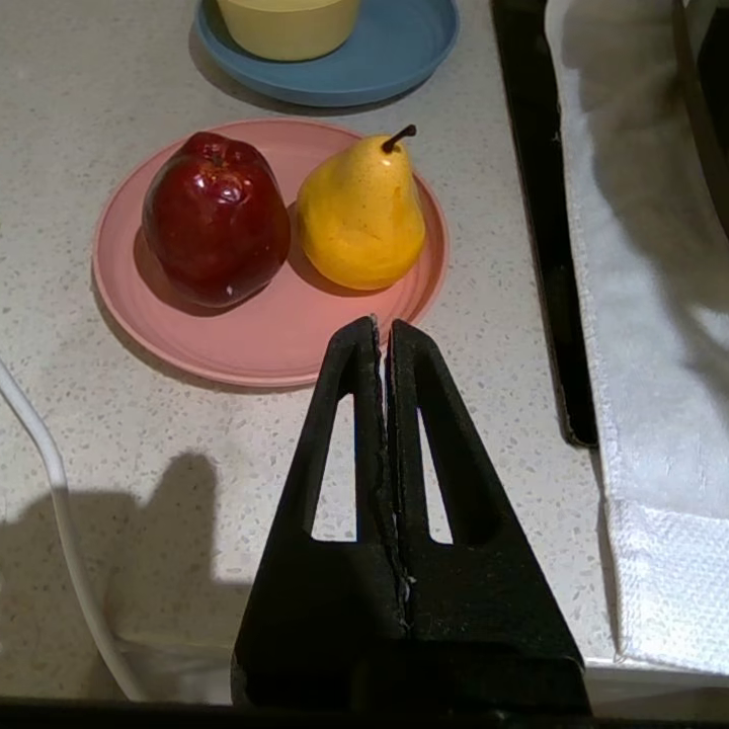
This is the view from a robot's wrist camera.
(1) Which is farther from the spot the photo was taken from, the red apple or the flat pink plate?
Solution: the flat pink plate
(2) the yellow pear, width
Solution: 0.065 m
(3) Measured side to side, is the red apple larger than 0.05 m?
Solution: yep
